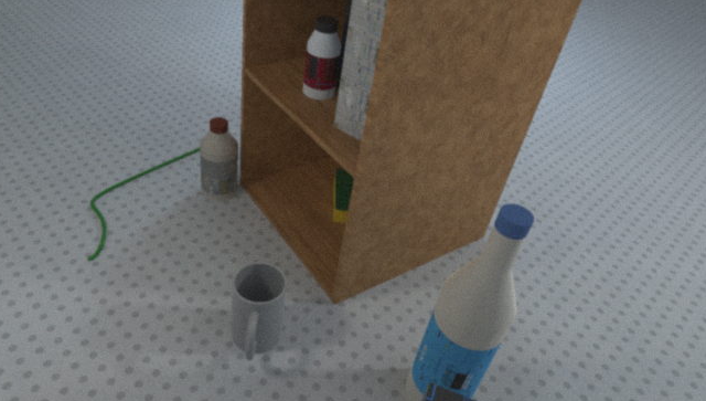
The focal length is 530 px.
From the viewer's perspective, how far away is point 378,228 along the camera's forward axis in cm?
70.5

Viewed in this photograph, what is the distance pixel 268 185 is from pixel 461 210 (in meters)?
0.34

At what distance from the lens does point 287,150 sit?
0.94 meters

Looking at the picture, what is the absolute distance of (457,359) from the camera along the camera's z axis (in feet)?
1.86

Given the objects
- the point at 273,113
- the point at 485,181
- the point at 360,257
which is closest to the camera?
the point at 360,257

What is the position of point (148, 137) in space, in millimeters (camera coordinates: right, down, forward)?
(-399, -122, 998)

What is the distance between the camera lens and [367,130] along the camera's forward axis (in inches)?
22.62

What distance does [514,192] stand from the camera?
1.04 m

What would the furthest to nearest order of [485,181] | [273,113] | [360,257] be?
[273,113], [485,181], [360,257]

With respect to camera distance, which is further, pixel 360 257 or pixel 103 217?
pixel 103 217

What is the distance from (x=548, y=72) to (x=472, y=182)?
0.18m

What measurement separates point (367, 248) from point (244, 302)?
188 mm

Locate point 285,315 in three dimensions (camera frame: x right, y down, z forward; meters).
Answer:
(-0.094, 0.159, 0.730)

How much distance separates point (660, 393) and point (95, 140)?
98.9cm

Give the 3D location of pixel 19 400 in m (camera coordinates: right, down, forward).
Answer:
(-0.379, 0.227, 0.580)

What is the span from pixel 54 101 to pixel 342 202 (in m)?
0.66

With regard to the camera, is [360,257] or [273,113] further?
[273,113]

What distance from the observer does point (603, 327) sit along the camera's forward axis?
808 mm

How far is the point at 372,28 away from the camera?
0.58 metres

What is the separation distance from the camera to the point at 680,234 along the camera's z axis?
1010 mm

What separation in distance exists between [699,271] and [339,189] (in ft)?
2.04

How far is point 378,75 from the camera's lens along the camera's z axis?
0.53 metres
